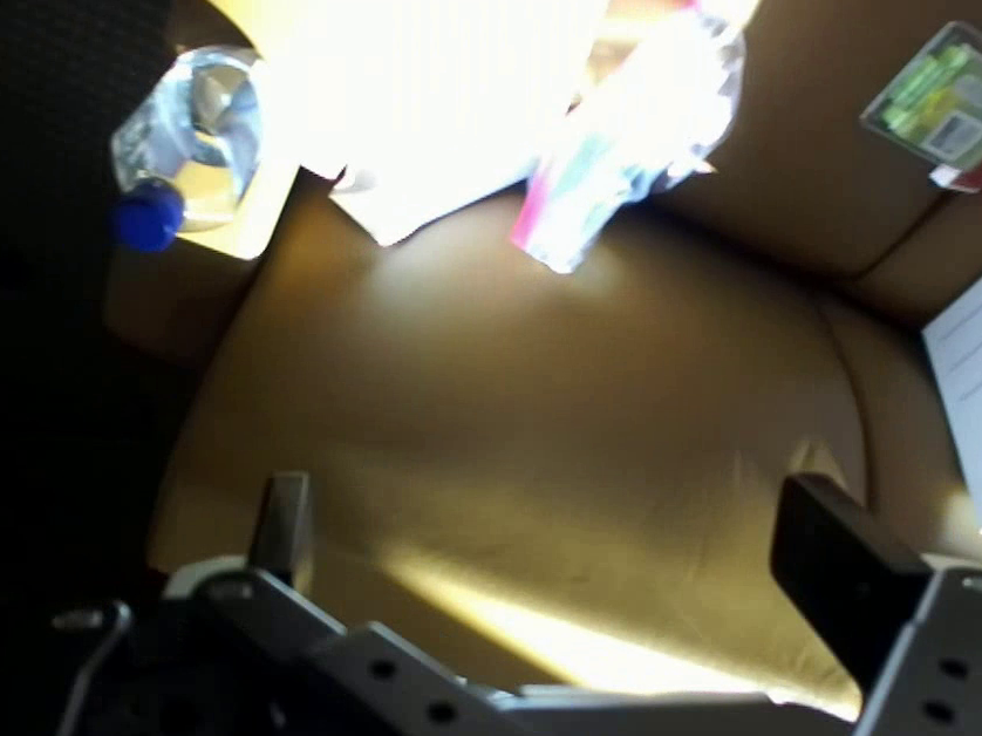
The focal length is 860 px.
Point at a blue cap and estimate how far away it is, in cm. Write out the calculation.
Pixel: (151, 206)
Endpoints: (113, 216), (183, 216)
Size in pixels = 183 − 113 = 70 px
Real size ≈ 3.4 cm
Depth = focal length × real size ÷ size in pixels = 860 × 3.4 ÷ 70 = 41.8 cm
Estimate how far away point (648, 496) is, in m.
0.654
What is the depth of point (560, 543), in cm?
61.3
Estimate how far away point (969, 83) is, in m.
0.705
